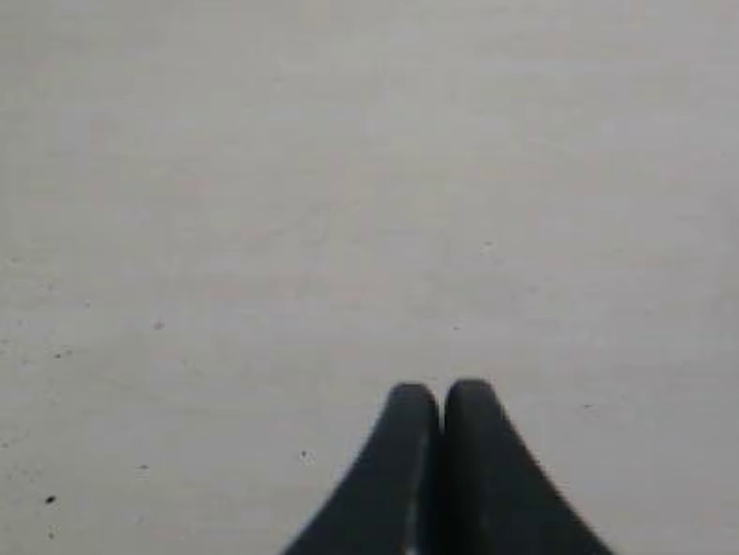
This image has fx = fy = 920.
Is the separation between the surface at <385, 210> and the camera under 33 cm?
no
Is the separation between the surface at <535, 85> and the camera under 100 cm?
yes
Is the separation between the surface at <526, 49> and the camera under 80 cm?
yes
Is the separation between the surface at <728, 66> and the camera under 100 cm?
yes
